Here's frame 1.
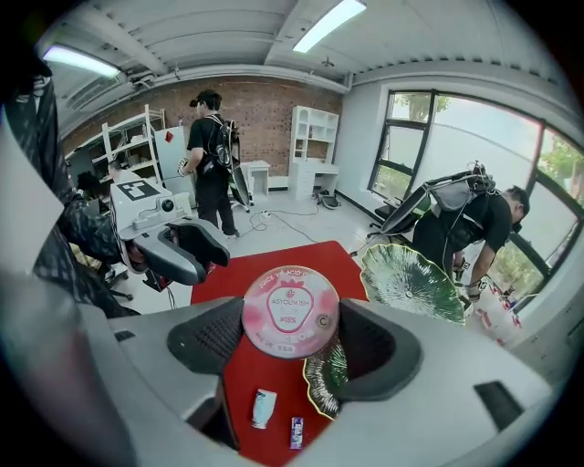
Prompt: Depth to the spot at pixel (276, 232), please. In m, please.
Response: 2.04

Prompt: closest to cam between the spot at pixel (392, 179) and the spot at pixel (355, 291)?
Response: spot at pixel (355, 291)

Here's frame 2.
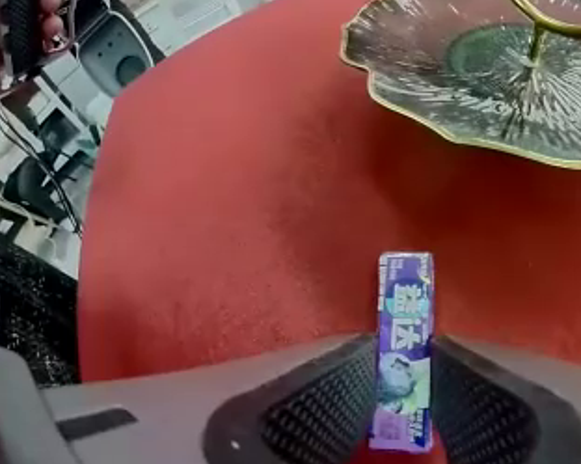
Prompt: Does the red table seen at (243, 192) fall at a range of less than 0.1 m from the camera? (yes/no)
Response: No

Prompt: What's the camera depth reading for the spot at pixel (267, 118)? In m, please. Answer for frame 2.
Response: 0.23

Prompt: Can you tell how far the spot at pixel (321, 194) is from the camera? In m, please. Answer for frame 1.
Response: 3.04

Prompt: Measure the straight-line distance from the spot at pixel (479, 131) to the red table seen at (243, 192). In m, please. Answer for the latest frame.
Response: 0.16

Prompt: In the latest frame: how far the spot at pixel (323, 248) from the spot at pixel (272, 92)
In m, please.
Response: 0.17

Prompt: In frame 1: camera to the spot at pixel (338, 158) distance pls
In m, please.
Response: 3.21

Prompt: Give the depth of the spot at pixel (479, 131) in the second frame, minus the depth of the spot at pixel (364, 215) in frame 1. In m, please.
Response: -2.62

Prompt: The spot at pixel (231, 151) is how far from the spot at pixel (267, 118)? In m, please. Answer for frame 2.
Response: 0.04

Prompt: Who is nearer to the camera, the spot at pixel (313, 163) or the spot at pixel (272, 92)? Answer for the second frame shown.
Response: spot at pixel (313, 163)

